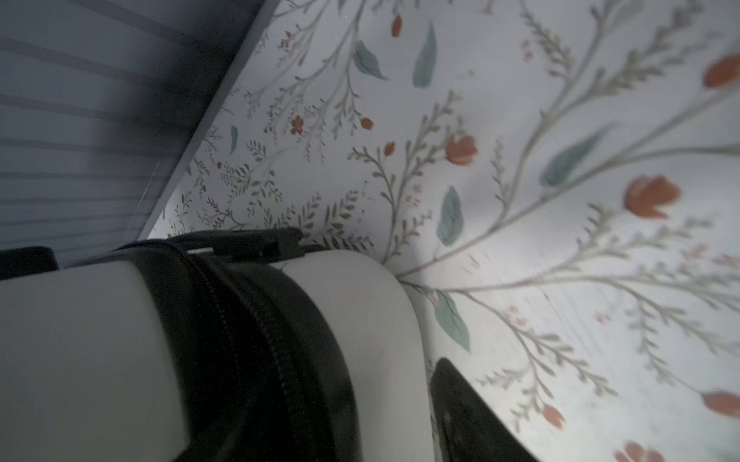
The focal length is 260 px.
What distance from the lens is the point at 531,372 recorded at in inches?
5.14

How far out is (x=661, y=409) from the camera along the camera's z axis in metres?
0.105

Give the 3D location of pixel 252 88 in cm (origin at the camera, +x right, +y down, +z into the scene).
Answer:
(-9.2, -11.4, 23.1)

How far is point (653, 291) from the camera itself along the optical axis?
103mm

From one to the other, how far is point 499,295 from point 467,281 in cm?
1.6

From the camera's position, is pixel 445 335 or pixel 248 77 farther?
pixel 248 77

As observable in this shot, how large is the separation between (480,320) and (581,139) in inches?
3.68

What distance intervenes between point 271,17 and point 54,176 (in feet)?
1.071

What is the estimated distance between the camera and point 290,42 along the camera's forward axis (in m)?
0.200

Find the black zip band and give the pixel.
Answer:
(256, 340)

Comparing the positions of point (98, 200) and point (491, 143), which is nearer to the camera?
point (491, 143)

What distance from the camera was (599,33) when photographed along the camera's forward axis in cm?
10.3

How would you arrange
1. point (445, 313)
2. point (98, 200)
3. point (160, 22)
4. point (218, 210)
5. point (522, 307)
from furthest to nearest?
1. point (98, 200)
2. point (218, 210)
3. point (160, 22)
4. point (445, 313)
5. point (522, 307)

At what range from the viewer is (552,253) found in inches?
4.72

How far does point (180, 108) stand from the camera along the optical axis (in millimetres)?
302

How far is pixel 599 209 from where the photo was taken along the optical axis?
109 millimetres

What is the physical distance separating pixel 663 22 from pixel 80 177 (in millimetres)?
516

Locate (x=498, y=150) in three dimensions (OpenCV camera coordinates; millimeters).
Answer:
(70, -35, 128)
